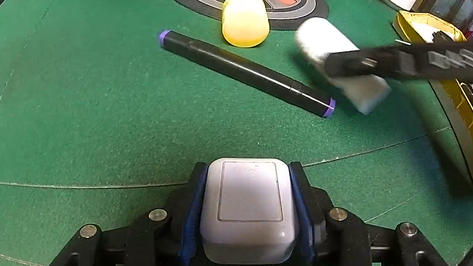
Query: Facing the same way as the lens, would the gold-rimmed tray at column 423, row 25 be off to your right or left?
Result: right
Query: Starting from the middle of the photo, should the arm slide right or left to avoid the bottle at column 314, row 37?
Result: left
